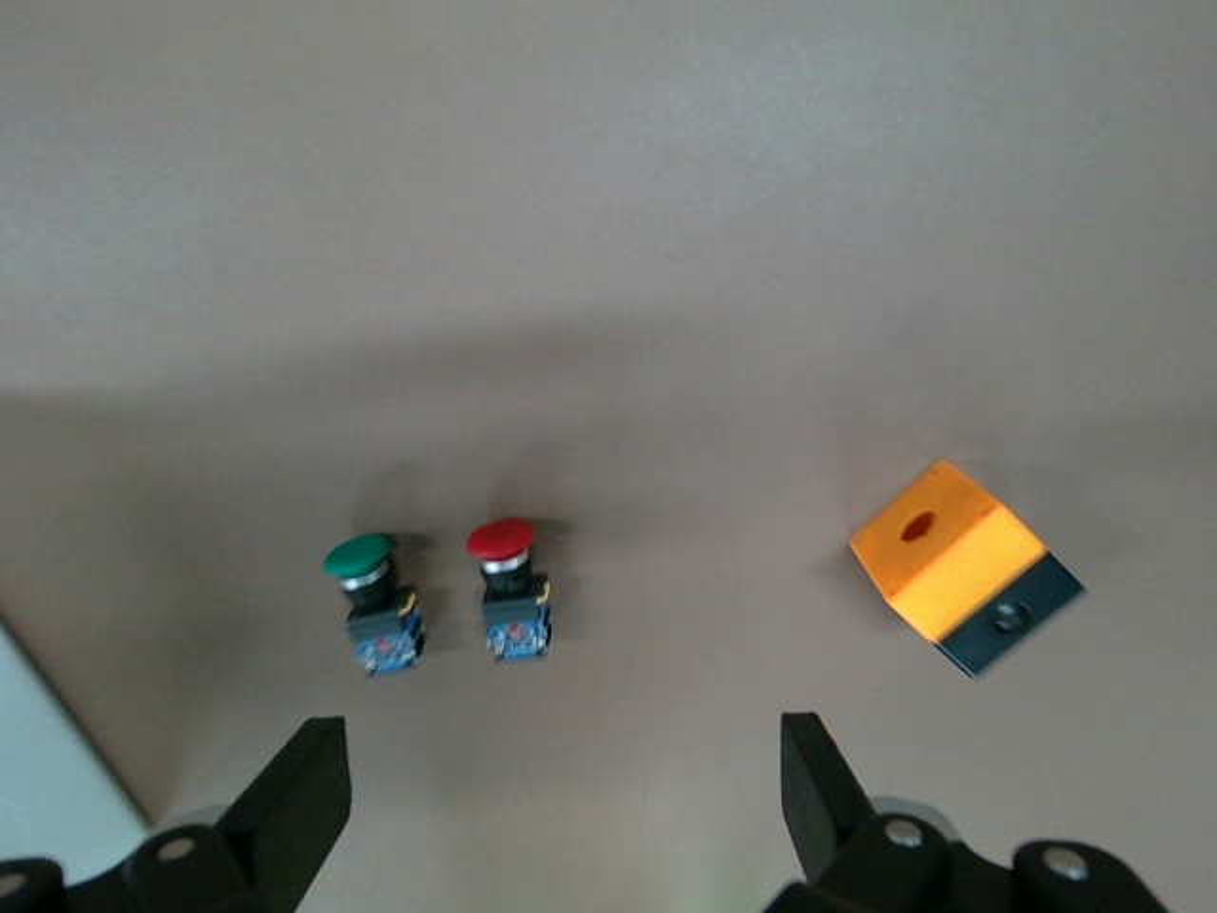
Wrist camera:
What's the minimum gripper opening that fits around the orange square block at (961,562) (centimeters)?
About 9.5 cm.

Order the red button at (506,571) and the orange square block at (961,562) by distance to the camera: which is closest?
The orange square block is nearer.

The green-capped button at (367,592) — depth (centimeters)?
42.3 cm from the camera.

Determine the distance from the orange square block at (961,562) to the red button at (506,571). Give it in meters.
Close to 0.236 m.

